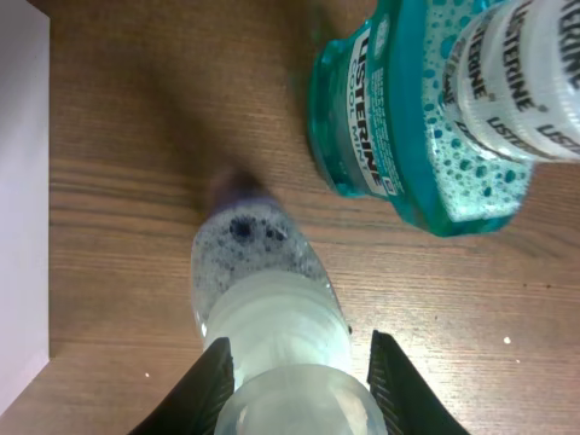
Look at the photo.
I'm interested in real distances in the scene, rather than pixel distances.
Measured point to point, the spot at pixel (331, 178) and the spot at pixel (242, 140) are 2.2 in apart.
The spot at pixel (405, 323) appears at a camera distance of 9.9 in.
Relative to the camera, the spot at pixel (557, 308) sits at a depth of 10.4 in.
